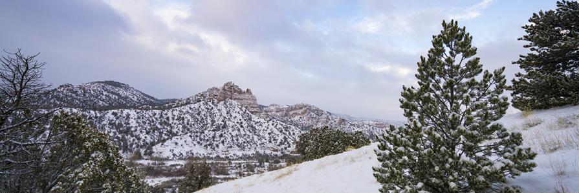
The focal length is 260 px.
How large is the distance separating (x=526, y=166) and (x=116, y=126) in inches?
3745

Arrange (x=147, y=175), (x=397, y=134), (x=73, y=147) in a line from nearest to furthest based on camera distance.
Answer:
(x=397, y=134) → (x=73, y=147) → (x=147, y=175)

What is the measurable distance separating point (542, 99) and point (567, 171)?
794cm

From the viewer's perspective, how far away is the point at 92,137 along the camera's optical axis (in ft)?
48.5

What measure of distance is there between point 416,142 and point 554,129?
6.73 metres

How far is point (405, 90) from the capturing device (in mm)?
4871

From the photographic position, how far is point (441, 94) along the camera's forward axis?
4797mm

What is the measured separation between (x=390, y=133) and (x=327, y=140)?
36410 millimetres

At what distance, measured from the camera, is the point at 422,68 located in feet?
16.3

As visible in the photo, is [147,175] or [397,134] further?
[147,175]

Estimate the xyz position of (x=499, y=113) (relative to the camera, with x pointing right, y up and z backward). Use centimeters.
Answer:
(351, -28, -429)

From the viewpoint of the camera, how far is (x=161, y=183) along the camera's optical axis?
199 ft

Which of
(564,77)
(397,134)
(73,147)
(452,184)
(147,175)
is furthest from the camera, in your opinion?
(147,175)

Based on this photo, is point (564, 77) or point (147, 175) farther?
point (147, 175)

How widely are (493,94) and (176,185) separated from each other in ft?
220

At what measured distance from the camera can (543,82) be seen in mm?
9984

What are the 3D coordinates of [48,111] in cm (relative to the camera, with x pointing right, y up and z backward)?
(-1014, -61, -1080)

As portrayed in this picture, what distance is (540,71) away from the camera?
34.8 ft

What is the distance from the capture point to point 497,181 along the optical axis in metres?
4.20

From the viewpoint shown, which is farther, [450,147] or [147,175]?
[147,175]

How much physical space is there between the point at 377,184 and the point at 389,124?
5.01m

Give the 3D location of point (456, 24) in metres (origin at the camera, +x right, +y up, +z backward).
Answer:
(3.22, 1.38, -4.94)

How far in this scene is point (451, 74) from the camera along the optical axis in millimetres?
4758
